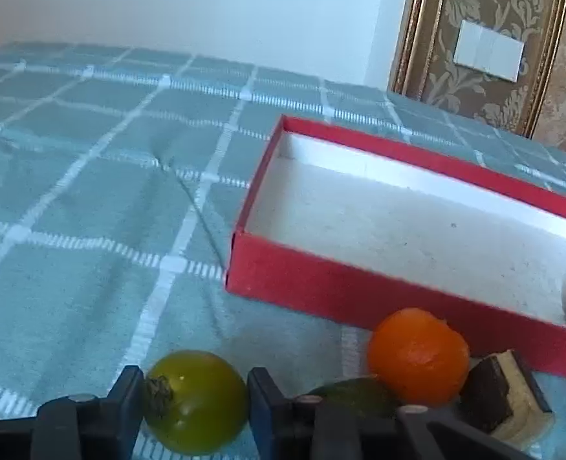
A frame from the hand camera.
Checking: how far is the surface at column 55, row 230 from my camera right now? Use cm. 23.8 cm
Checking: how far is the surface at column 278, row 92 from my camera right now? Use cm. 54.3 cm
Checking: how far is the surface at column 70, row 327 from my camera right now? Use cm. 18.3 cm
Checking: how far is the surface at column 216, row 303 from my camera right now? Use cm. 21.9 cm
